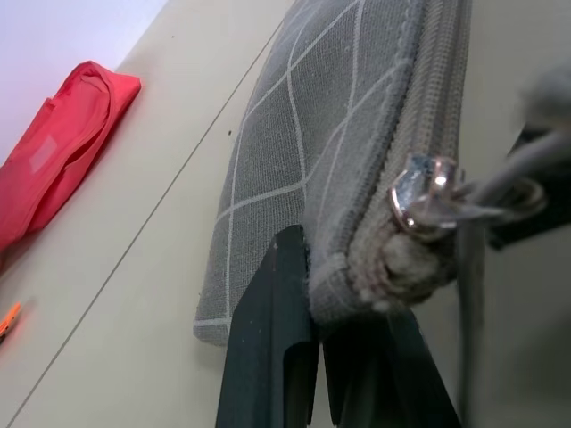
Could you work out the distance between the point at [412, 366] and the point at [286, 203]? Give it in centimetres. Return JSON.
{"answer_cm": 6.2}
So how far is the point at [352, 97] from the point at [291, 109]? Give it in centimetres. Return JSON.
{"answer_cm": 3.8}
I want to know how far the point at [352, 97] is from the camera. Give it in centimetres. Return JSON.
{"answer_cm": 8.4}
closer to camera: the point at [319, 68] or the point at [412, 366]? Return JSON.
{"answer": "point at [412, 366]"}
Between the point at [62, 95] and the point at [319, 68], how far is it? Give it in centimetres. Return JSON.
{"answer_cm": 52.1}
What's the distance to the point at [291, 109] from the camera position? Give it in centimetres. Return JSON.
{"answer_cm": 11.9}
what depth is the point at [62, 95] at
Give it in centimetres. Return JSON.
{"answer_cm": 49.6}
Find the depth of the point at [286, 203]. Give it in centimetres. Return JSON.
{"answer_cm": 10.9}
